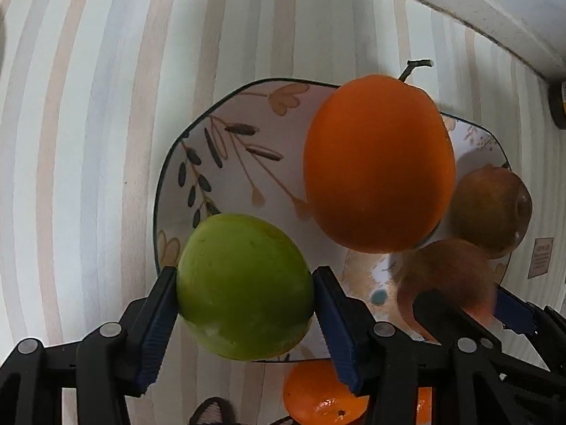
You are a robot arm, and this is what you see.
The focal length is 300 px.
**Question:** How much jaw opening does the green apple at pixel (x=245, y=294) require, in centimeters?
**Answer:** roughly 4.9 centimeters

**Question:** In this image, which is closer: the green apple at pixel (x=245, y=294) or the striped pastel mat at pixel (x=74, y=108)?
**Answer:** I'd say the green apple.

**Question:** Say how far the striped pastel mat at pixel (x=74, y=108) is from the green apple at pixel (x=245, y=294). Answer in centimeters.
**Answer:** I get 15.2 centimeters.

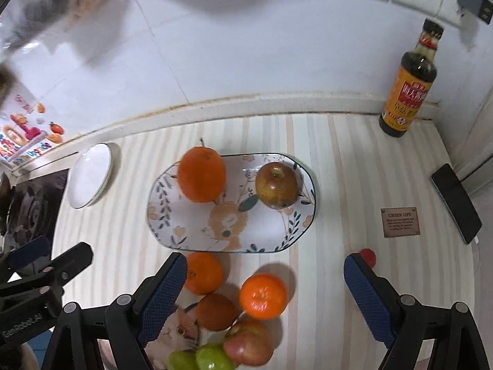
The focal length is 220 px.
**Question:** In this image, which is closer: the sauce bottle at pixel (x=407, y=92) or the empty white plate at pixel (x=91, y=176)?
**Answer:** I'd say the sauce bottle.

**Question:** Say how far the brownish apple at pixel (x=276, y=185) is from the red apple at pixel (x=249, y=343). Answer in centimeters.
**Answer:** I get 20.5 centimeters.

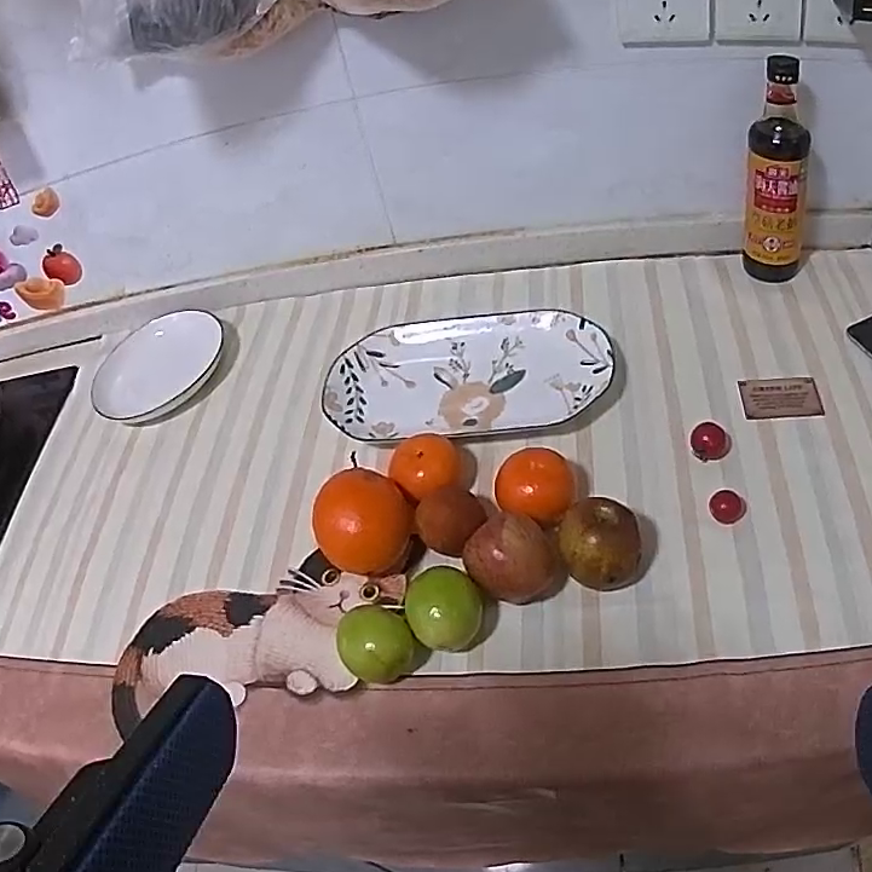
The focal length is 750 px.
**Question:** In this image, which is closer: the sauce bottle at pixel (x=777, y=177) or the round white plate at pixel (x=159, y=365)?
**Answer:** I'd say the sauce bottle.

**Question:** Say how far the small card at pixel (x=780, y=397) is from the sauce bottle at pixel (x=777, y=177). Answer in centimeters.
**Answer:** I get 21.8 centimeters.

